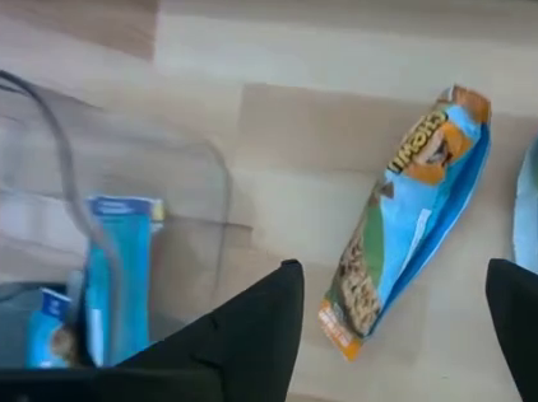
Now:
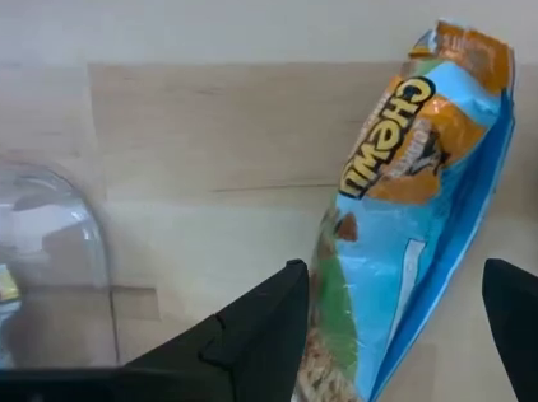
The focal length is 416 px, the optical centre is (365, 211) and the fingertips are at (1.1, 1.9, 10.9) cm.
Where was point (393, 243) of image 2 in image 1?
[413, 205]
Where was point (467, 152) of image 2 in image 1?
[462, 154]
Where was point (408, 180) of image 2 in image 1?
[427, 166]
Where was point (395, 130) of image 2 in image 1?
[424, 137]
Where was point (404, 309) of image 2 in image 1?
[414, 252]
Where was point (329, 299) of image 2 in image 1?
[371, 233]
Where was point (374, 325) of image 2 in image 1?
[395, 254]
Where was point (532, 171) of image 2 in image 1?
[499, 177]
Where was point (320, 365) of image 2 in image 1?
[358, 276]
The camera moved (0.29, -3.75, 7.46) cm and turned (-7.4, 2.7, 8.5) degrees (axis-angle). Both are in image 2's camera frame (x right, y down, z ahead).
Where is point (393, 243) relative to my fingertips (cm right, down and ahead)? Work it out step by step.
Match in image 1: (413, 205)
Lens distortion: small
With the camera's turn undone = (413, 205) rotated by (7.4, -2.7, -8.5) degrees = (388, 146)
Parallax in y = 146 - 243 = -97 px
Pixels from centre = 146 - 211 = -65 px
Depth = (focal length × move down - pixels from centre × move ahead) / parallax = (416 × (-3.75) - (-65) × 7.46) / (-97) = (-1560 - (-484.9)) / (-97) = -1075.1 / (-97) = 11.1 cm
Right of the camera = (x - centre x) × depth / focal length = (393 - 365) × 11.1 / 416 = 0.7 cm
Down from the camera = (y - centre y) × depth / focal length = (243 - 211) × 11.1 / 416 = 0.9 cm
Offset = (right, down, depth) - fingertips = (0.7, 0.9, 11.1) - (1.1, 1.9, 10.9) = (-0.4, -1.0, 0.2) cm
If I closed now, would that point be between the fingertips? maybe
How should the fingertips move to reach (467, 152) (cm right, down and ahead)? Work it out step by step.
Match in image 1: (462, 154)
Lens distortion: small
With the camera's turn undone = (462, 154) rotated by (7.4, -2.7, -8.5) degrees = (430, 86)
Parallax in y = 86 - 152 = -66 px
Pixels from centre = 86 - 211 = -125 px
Depth = (focal length × move down - pixels from centre × move ahead) / parallax = (416 × (-3.75) - (-125) × 7.46) / (-66) = (-1560 - (-932.5)) / (-66) = -627.5 / (-66) = 9.5 cm
Right of the camera = (x - centre x) × depth / focal length = (467 - 365) × 9.5 / 416 = 2.3 cm
Down from the camera = (y - centre y) × depth / focal length = (152 - 211) × 9.5 / 416 = -1.3 cm
Offset = (right, down, depth) - fingertips = (2.3, -1.3, 9.5) - (1.1, 1.9, 10.9) = (1.2, -3.2, -1.4) cm
If I closed now, would that point be between the fingertips? no
